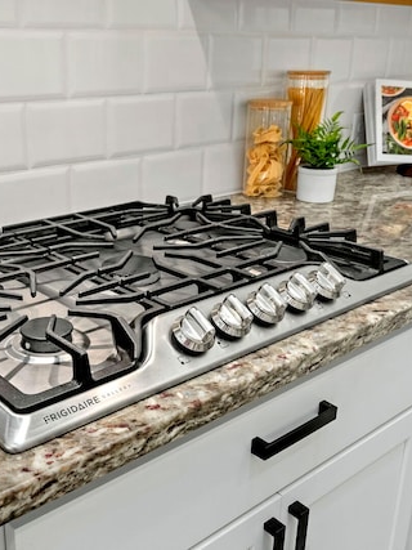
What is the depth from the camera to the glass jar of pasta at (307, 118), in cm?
158.3
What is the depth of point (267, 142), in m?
1.552
